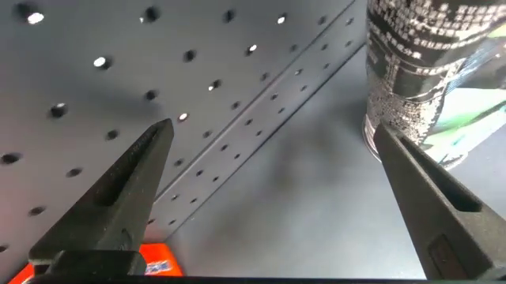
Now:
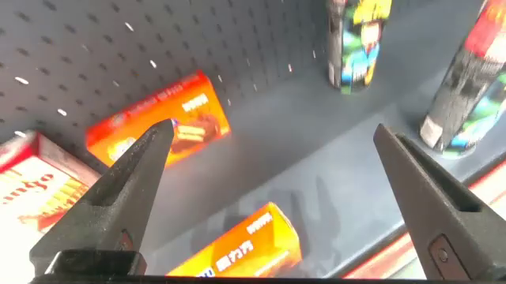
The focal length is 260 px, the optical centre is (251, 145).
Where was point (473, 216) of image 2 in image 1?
on the gripper
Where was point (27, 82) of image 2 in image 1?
out of view
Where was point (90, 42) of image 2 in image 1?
out of view
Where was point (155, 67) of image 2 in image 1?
out of view
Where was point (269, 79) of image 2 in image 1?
[237, 150]
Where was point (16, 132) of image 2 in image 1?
out of view
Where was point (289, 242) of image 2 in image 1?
out of view
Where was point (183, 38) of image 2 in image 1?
out of view
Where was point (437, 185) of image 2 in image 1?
on the gripper
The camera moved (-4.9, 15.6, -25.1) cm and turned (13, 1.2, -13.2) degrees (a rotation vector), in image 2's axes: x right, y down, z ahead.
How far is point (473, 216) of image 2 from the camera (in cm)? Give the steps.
Match in image 1: it moves with the camera, so can't triangulate
Estimated depth ≈ 7.2 cm
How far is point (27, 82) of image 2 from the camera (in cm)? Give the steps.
Match in image 1: out of view, so can't triangulate
Estimated depth ≈ 27.2 cm
